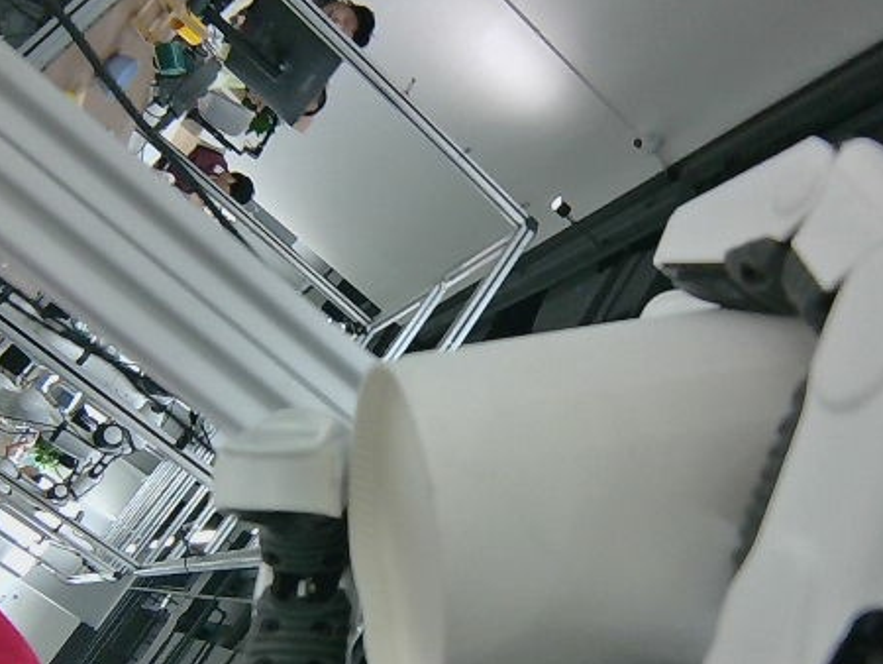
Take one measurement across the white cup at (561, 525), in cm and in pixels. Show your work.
Real span ≈ 5.4 cm
Edges: (352, 545), (745, 509)
Span in pixels = √((745 − 352)² + (545 − 509)²) = 395 px
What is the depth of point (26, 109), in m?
0.36
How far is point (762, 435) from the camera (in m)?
0.11
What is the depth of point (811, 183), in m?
0.10
